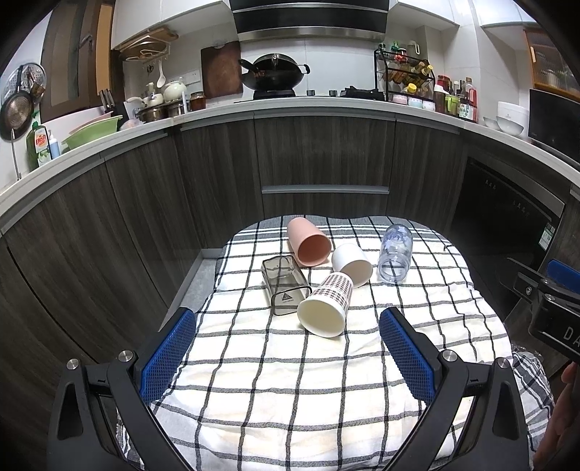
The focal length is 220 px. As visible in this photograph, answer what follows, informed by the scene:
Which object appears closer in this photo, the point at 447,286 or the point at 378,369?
the point at 378,369

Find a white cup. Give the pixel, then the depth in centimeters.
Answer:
(351,263), 36.9 centimeters

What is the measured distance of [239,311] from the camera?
0.367 meters

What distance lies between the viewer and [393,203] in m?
0.979

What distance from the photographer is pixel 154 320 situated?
73.6 centimetres

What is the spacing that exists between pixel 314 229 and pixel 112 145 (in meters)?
0.653

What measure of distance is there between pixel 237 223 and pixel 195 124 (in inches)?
20.93

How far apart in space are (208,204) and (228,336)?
85.6 cm

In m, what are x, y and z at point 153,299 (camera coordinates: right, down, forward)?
(-0.531, 0.212, 0.748)

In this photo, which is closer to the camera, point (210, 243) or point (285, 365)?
point (285, 365)

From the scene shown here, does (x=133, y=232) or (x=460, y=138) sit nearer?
(x=133, y=232)

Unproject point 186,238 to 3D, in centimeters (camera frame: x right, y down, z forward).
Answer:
(-50.8, -3.8, 103.7)

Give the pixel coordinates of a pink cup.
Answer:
[308, 242]

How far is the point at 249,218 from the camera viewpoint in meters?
1.085

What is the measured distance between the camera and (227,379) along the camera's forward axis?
26.4 centimetres

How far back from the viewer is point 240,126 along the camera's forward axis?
0.822 meters

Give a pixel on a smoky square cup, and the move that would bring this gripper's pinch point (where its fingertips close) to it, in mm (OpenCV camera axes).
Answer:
[284, 284], offset (-5, 28, 230)

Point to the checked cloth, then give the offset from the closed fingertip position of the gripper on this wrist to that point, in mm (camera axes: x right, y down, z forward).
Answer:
[290, 380], offset (3, 147, 132)

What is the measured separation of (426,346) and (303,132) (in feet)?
2.987

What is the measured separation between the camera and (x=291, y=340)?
12.50 inches

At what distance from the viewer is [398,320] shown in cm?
9.0

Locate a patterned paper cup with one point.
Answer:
[326,304]

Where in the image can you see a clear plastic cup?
(396, 252)
